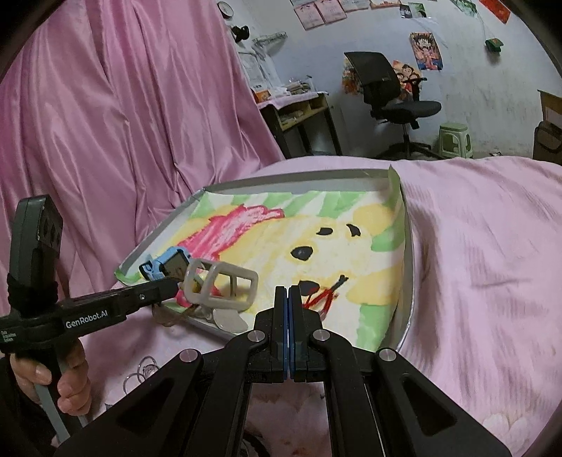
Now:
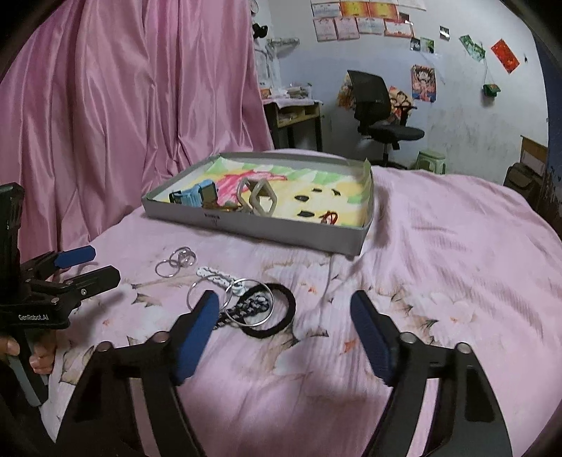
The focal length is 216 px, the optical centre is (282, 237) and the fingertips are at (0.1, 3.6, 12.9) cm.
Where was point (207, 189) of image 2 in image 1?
[173, 261]
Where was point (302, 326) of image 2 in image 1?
out of view
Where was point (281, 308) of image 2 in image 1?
out of view
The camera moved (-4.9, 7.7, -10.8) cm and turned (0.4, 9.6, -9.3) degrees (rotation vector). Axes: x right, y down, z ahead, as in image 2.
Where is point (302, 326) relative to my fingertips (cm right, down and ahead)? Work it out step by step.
Match in image 1: out of view, so can't triangulate
Depth by eye ≈ 15.0 cm
Right of the camera ≈ 1.5 cm
Down from the camera ≈ 6.6 cm
Offset = (right, down, depth) − fingertips = (1.5, 6.6, 15.0) − (0.1, 3.6, 12.9) = (1.4, 3.0, 2.1) cm
If I closed now, would that point be between the fingertips? no
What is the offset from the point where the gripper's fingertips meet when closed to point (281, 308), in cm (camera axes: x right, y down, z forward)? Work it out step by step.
Match in image 1: out of view, so can't triangulate
Depth by eye ≈ 17.5 cm
Right of the camera ≈ -0.1 cm
Down from the camera ≈ 6.0 cm
Offset = (right, down, depth) − fingertips = (-0.1, 6.0, 17.5) − (0.1, 3.6, 12.9) = (-0.2, 2.4, 4.6) cm
If I closed now, would that point be between the fingertips? no
